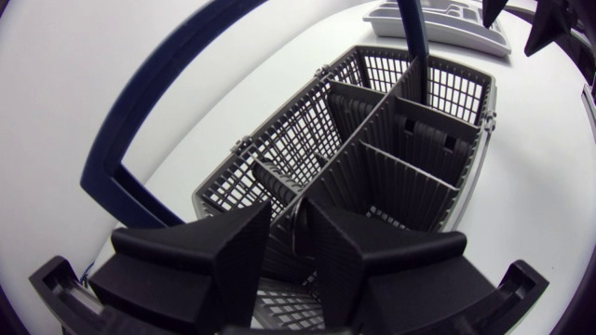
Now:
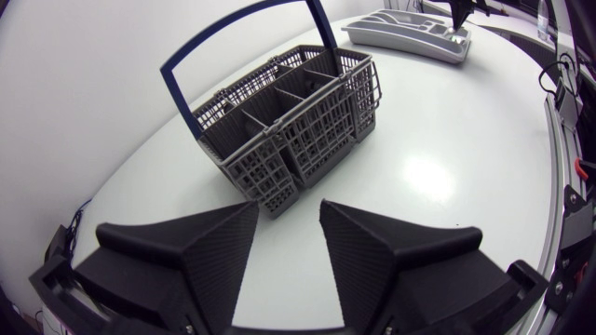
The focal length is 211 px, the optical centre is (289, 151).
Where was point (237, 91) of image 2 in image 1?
[271, 138]
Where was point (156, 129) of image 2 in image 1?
[149, 172]
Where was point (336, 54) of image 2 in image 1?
[428, 65]
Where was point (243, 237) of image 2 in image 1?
on the gripper
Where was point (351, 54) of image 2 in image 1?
[457, 66]
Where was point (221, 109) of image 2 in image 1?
[248, 172]
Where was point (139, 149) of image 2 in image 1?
hidden
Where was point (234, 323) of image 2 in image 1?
out of view
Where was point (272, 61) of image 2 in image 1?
[321, 76]
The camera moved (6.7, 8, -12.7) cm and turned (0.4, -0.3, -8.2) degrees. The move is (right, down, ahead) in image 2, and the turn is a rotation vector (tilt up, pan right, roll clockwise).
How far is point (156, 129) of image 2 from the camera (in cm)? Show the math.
Match in image 1: (149, 172)
Lens distortion: too large to triangulate
Estimated depth ≈ 60.1 cm
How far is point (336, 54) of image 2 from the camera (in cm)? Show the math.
Match in image 1: (428, 65)
Lens distortion: too large to triangulate
Estimated depth ≈ 27.2 cm
